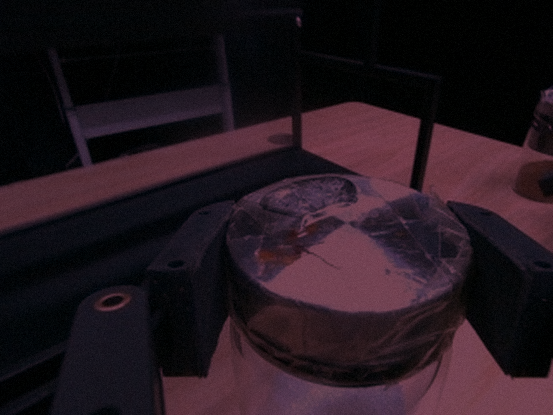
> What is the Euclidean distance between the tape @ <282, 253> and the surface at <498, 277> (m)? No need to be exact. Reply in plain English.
It's about 0.05 m.
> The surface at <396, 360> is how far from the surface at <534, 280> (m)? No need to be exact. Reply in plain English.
Estimated: 0.03 m.
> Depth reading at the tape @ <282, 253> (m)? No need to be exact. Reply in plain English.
0.08 m, roughly.
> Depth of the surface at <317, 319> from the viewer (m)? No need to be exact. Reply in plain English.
The camera is 0.07 m from the surface at <317, 319>.
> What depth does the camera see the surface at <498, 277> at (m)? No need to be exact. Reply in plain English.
That's 0.07 m.
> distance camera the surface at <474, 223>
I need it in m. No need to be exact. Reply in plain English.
Approximately 0.09 m.
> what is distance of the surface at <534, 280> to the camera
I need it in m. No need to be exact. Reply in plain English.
0.07 m from the camera.
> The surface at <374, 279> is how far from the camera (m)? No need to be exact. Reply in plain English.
Roughly 0.07 m.
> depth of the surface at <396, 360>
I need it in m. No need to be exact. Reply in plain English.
About 0.07 m.
